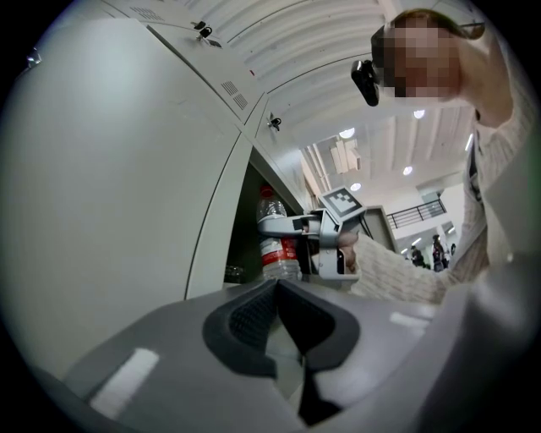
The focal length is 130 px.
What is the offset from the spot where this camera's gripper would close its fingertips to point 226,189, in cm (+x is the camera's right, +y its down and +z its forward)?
(-5.6, -8.2, 1.6)

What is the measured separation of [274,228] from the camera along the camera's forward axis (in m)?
0.205

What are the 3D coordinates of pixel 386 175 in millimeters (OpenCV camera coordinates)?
(3810, -1384, 3302)

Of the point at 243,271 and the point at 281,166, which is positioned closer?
the point at 281,166

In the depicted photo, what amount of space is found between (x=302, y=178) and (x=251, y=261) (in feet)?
1.204

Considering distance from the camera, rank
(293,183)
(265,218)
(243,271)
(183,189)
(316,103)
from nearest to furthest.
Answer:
1. (183,189)
2. (265,218)
3. (293,183)
4. (243,271)
5. (316,103)

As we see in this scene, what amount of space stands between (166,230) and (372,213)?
1.479 ft

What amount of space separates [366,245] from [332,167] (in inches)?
203.16

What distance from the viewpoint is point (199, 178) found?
0.330ft

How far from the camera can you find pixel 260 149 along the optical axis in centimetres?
22.3

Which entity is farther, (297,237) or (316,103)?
(316,103)

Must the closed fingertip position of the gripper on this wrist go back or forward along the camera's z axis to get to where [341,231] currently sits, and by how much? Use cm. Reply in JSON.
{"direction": "forward", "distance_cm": 8.6}

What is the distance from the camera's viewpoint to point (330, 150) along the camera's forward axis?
398.8cm

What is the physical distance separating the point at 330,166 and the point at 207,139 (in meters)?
5.228

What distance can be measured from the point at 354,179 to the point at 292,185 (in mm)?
4874

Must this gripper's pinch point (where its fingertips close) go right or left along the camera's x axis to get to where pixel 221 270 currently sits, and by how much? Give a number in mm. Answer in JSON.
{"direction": "left", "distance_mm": 51}

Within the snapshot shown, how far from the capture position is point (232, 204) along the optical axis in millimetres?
131

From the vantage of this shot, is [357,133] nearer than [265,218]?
No

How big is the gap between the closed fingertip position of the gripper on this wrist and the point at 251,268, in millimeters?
369

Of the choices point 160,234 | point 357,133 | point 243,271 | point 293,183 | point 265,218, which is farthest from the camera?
point 357,133

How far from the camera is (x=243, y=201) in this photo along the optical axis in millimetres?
350

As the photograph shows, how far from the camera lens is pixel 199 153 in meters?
0.105

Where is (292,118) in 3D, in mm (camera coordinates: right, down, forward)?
(222, -1105, 1221)

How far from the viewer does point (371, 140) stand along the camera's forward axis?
9.187ft

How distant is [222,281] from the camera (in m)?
0.096

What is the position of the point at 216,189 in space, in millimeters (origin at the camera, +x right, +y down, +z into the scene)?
(-53, -26, 115)

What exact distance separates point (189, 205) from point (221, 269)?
5.7 cm
